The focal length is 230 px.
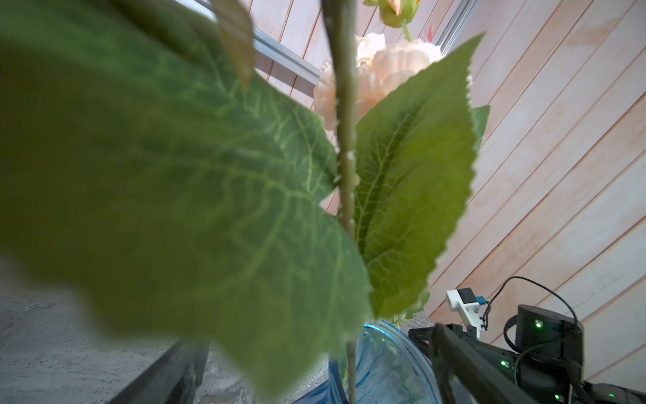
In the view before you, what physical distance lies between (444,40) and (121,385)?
3.318 feet

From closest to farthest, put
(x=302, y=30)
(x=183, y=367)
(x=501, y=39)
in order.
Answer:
(x=183, y=367)
(x=302, y=30)
(x=501, y=39)

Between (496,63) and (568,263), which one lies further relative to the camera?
(496,63)

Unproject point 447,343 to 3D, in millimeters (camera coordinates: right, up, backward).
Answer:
(47, -45, -80)

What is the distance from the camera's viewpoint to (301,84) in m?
0.56

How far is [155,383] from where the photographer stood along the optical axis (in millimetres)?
66

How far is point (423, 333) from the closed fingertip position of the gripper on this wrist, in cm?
42.0

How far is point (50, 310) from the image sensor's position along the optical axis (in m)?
0.28

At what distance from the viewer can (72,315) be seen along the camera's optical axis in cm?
28.7

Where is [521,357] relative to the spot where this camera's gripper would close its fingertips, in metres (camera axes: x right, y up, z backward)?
(0.307, -0.156, -0.243)

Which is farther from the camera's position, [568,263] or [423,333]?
[568,263]

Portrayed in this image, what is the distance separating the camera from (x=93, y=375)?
0.833 feet

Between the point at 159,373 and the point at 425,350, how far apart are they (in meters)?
0.45

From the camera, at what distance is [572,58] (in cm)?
53.1

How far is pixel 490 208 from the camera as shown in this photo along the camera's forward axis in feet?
2.08

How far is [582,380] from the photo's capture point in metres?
0.30

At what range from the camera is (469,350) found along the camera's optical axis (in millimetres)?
75

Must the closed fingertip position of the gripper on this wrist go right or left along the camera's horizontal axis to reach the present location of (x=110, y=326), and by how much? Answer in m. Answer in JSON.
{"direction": "left", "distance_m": 0.036}

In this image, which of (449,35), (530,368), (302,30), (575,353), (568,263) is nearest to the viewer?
(575,353)

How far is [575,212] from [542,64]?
35.1 cm

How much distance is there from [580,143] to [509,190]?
156 mm

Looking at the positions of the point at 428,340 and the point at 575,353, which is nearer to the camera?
the point at 575,353

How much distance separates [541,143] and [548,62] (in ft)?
0.60

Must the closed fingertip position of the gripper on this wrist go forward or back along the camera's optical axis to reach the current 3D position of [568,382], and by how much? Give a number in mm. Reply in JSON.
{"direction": "forward", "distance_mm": 217}

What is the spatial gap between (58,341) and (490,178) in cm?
90.1

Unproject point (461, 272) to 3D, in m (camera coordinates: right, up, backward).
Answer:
(0.437, -0.182, -0.680)

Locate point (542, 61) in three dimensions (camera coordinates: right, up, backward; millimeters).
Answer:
(564, 341, -564)
